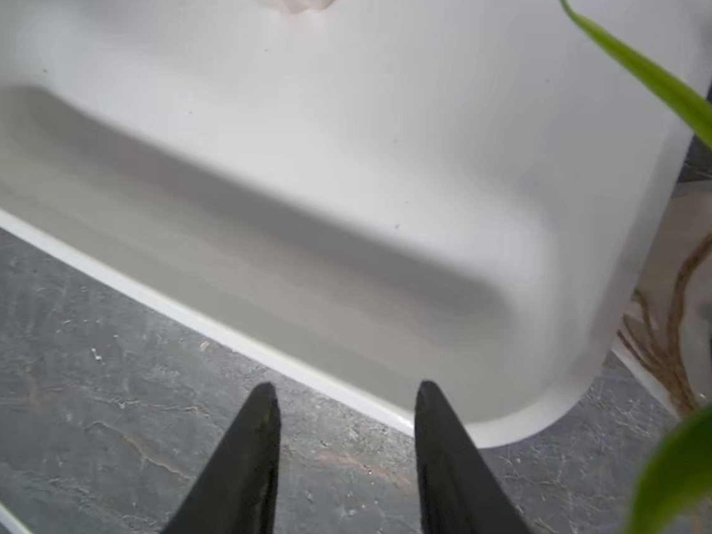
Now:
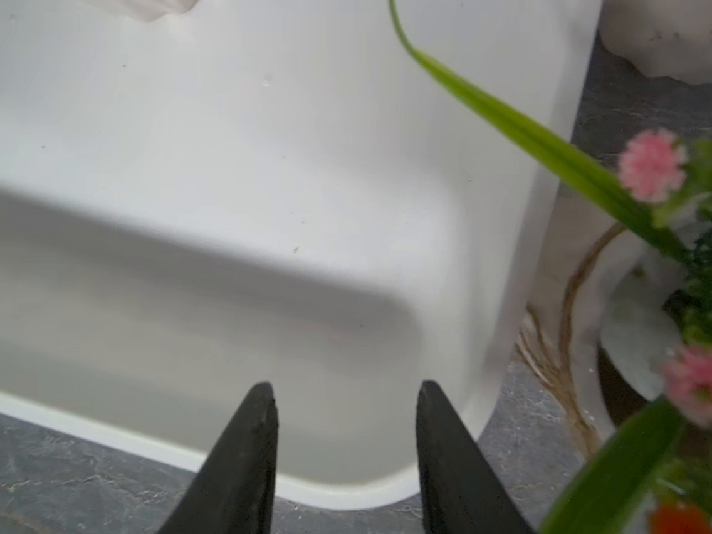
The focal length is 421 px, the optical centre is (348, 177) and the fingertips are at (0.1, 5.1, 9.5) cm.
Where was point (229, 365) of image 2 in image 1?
[335, 314]
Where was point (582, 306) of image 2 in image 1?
[697, 284]
